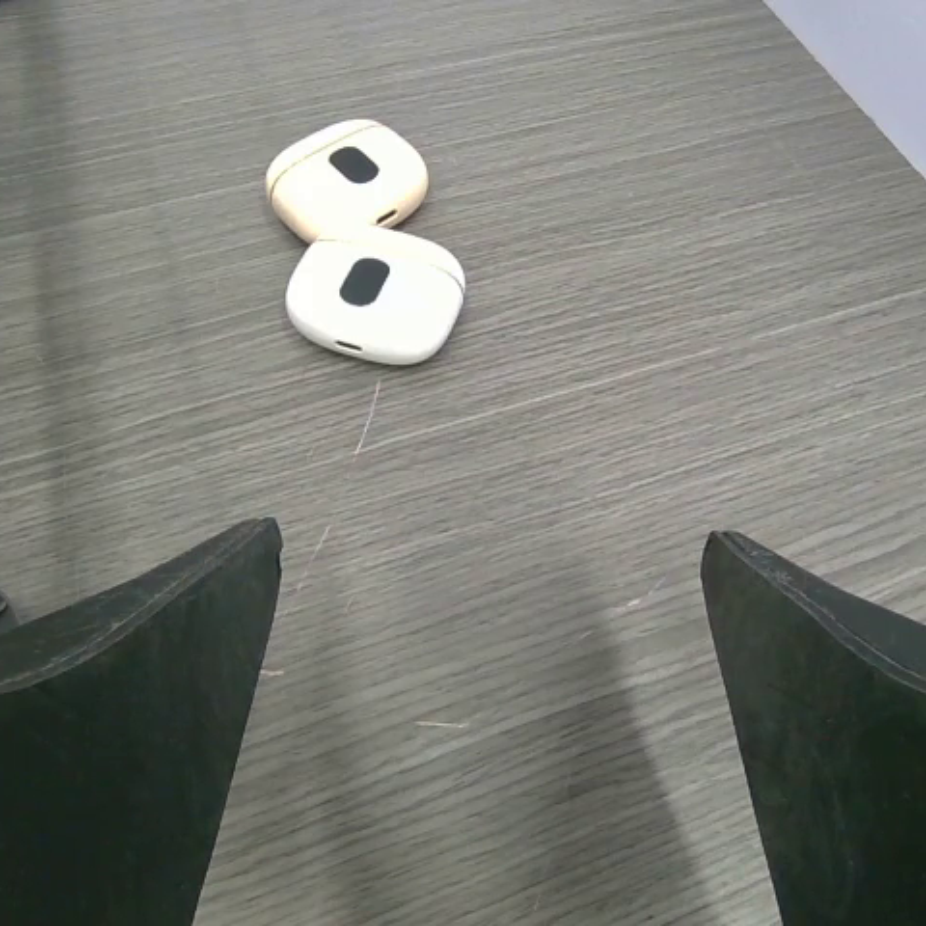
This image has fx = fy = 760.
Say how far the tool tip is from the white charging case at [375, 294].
4.3 in
